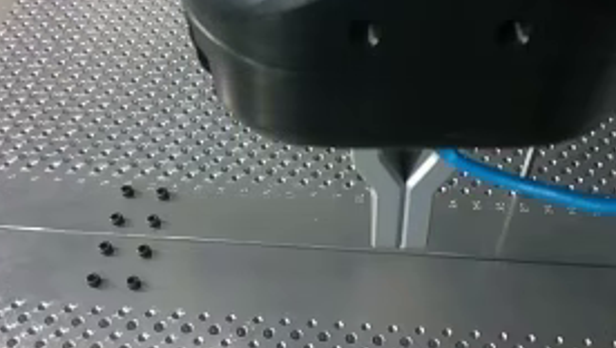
Who is nearer to the camera, the point at x=99, y=65 or the point at x=222, y=250?
Pretty sure it's the point at x=222, y=250.
Who is nearer to the camera, the point at x=61, y=36 or the point at x=579, y=286?
Pretty sure it's the point at x=579, y=286.
Who is nearer to the camera, the point at x=458, y=257 or the point at x=12, y=163?
Pretty sure it's the point at x=458, y=257.
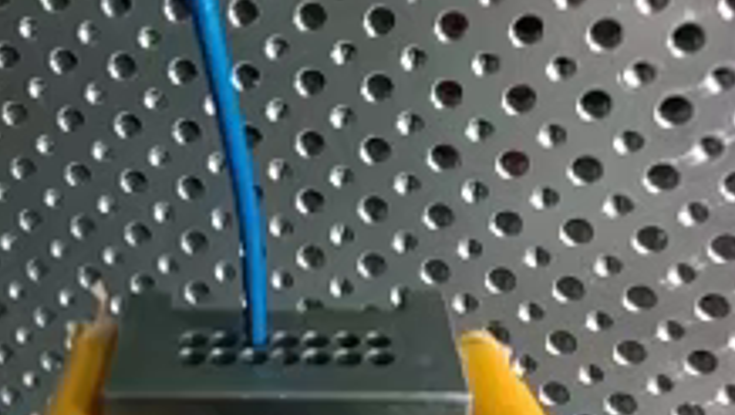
Who is nearer to the camera, the grey connector at x=284, y=376 or the table at x=645, y=38?
Pretty sure it's the grey connector.
Who is nearer to the camera, the point at x=116, y=389 or the point at x=702, y=315?
Pretty sure it's the point at x=116, y=389.
